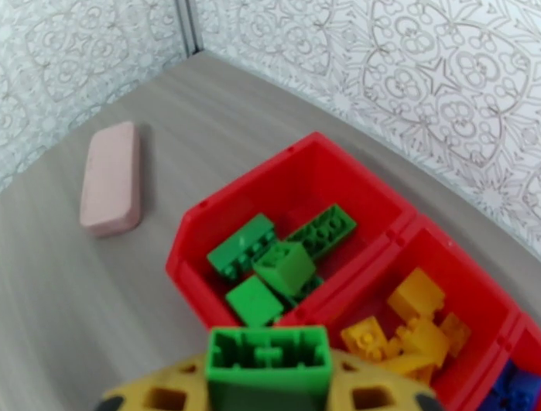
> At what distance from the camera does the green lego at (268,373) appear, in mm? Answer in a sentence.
Seen from the camera, the green lego at (268,373) lies at a depth of 71 millimetres.
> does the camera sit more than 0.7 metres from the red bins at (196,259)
no
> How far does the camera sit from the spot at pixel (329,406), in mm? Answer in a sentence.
The distance from the camera to the spot at pixel (329,406) is 63 millimetres.
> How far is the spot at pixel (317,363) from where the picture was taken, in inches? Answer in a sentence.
The z-distance from the camera to the spot at pixel (317,363) is 3.1 inches.
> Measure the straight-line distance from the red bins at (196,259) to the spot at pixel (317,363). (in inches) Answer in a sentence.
Taking depth into account, the red bins at (196,259) and the spot at pixel (317,363) are 8.3 inches apart.
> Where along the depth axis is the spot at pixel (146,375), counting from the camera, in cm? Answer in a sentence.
The range from the camera to the spot at pixel (146,375) is 24.3 centimetres.
